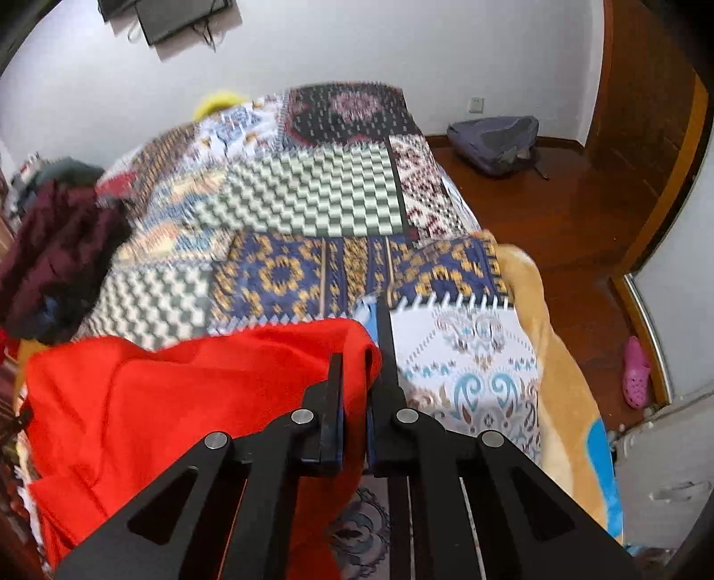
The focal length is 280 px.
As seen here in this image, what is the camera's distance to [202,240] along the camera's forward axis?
0.27 m

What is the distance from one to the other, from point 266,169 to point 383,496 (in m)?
0.43

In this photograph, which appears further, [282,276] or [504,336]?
[282,276]

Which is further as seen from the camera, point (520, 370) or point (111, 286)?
point (111, 286)

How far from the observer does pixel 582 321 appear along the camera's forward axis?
0.68 meters

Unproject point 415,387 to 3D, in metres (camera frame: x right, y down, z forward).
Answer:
(0.036, 0.049, 0.137)

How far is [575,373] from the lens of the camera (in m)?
0.15

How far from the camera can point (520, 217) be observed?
937mm

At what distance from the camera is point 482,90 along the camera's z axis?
37.37 inches

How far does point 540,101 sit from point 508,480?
1.74 meters

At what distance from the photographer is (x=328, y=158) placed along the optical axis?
0.39 metres

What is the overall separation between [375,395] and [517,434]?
4.33 inches

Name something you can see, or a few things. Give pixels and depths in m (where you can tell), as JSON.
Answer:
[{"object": "grey backpack", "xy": [496, 142], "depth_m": 0.925}, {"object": "red garment", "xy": [179, 392]}, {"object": "bedspread", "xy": [312, 196], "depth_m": 0.345}]

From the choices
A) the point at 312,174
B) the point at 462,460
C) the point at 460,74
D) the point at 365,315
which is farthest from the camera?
the point at 460,74

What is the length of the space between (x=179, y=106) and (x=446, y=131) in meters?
1.32

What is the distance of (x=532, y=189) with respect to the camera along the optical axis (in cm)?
101.0

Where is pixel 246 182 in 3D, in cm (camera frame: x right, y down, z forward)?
(-15.3, -17.1, 37.2)

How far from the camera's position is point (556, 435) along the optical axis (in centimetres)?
12.6
